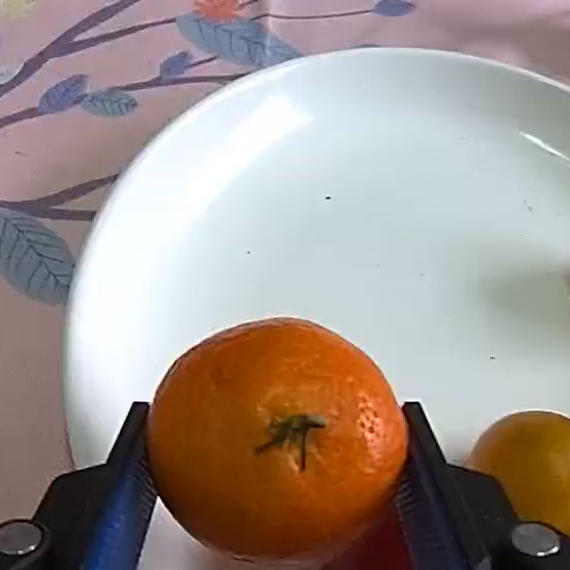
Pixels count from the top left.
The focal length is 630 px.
**From what you can see, is the tangerine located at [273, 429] too wide to fit between fingers opened to 0.02 metres?**
Yes

**Is the white plate located at [415, 203] farther from the camera than the tangerine? Answer farther if so, closer if not.**
Farther

**left or right: which way does the tangerine go to reach the white plate located at [415, 203]?**
Right

**Using the tangerine as the anchor, which vertical direction in the image is the white plate located at [415, 203]? Answer up or down.**
Up

